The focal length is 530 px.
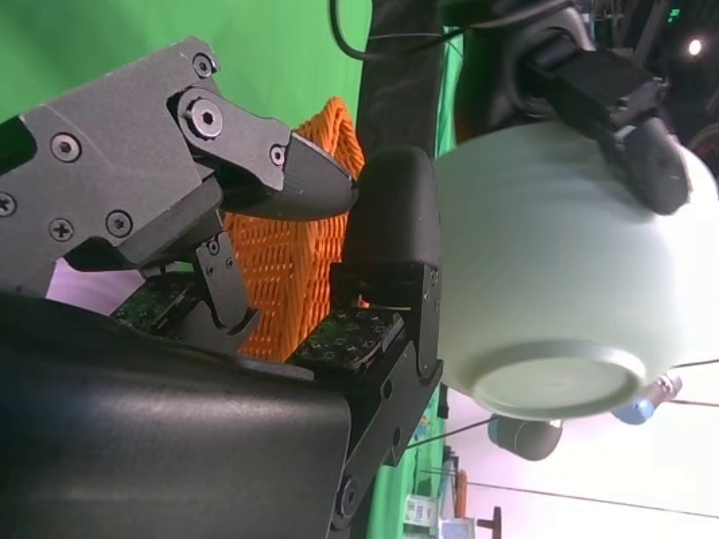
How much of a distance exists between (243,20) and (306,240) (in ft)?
0.723

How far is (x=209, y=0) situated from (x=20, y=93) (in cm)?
19.6

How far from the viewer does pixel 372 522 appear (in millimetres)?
822

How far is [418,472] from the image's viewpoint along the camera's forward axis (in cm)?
101.6

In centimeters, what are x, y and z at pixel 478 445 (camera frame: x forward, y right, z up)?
(196.0, 44.7, -66.1)

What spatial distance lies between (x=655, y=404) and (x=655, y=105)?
5.278ft

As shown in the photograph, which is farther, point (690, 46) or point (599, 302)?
point (690, 46)

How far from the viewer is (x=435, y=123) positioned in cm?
102.7

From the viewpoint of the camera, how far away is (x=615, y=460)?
6.022 feet

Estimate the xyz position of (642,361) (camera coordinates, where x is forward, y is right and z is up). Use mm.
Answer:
(244, 132, -43)

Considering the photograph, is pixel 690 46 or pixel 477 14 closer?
pixel 477 14

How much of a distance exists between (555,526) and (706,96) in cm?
459.6

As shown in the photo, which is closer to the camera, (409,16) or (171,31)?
(171,31)

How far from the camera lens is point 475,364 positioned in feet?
0.861

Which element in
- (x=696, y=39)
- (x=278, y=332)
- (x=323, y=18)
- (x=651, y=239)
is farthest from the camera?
(x=696, y=39)

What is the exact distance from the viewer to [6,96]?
0.217 meters

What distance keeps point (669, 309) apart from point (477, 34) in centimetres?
15.6

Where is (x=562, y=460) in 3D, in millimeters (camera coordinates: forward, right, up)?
(1882, 732, -690)

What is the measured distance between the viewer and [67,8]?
0.249 metres

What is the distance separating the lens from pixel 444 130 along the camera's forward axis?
1.087 metres

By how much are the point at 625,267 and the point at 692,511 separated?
2005 millimetres

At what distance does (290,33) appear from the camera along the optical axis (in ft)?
1.741

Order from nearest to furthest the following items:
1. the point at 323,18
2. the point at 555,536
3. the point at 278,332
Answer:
1. the point at 278,332
2. the point at 323,18
3. the point at 555,536
